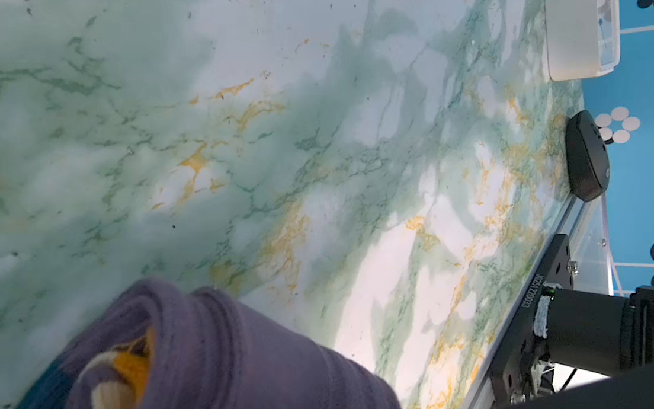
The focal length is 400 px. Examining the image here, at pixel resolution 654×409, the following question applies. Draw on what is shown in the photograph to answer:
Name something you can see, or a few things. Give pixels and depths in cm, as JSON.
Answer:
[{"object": "marble table", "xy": [115, 74], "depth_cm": 11.0}]

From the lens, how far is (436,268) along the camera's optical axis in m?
0.255

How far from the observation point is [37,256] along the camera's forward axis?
0.094 metres

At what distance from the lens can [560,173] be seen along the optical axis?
18.02 inches

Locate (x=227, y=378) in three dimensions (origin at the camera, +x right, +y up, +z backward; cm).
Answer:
(-2.2, -3.5, -8.4)

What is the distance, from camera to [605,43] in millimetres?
412

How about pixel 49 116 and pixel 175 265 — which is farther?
pixel 175 265

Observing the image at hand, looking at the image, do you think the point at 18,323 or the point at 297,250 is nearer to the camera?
the point at 18,323

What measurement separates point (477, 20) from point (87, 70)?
0.881ft

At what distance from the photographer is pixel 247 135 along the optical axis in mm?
146

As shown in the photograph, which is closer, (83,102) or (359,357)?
(83,102)

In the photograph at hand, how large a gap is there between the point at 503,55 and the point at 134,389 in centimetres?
33.8

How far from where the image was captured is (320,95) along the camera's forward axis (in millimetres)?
176

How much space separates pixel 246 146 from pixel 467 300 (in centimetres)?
20.9

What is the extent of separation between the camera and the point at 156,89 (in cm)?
11.9

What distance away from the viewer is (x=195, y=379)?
81 mm

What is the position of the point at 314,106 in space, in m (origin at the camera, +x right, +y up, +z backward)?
(-0.006, 0.039, -0.173)

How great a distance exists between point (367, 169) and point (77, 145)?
0.133m
